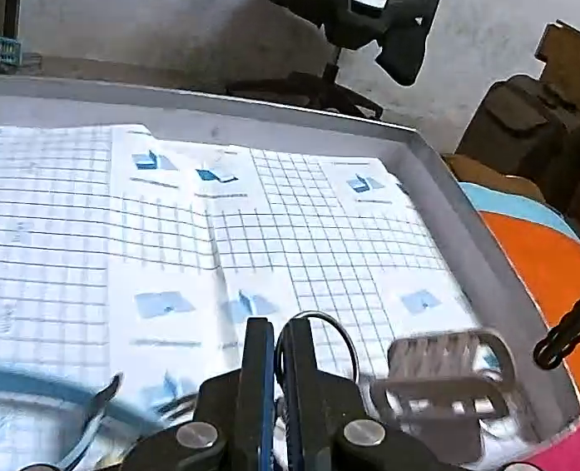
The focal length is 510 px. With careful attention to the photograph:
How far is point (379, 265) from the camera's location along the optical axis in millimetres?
299

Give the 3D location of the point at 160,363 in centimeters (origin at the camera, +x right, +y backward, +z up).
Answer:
(-5.4, -20.7, -5.4)

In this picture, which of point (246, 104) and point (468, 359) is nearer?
point (468, 359)

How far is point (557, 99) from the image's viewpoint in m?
1.282

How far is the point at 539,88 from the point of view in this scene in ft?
4.358

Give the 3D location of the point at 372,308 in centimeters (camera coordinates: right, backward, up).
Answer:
(4.4, -27.2, -3.9)

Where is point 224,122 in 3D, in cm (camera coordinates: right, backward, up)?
(-4.4, -33.3, 7.5)

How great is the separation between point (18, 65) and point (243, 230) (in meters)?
1.858

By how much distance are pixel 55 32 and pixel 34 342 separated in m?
1.972

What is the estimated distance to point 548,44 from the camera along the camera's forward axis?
4.663 feet

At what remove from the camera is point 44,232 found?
232 mm

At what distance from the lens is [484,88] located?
2.281 metres

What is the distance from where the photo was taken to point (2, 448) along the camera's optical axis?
15.0cm

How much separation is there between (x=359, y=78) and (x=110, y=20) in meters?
1.085

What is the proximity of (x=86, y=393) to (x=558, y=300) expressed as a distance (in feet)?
1.091

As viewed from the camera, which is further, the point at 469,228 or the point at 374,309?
the point at 469,228

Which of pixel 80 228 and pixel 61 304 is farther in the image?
pixel 80 228

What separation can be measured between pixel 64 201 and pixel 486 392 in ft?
0.732

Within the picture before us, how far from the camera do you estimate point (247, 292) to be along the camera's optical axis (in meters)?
0.256

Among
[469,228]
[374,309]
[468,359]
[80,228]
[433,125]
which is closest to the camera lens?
[468,359]

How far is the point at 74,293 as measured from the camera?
0.214m

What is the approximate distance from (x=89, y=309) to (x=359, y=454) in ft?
0.552

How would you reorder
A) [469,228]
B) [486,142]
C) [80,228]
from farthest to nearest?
[486,142], [469,228], [80,228]
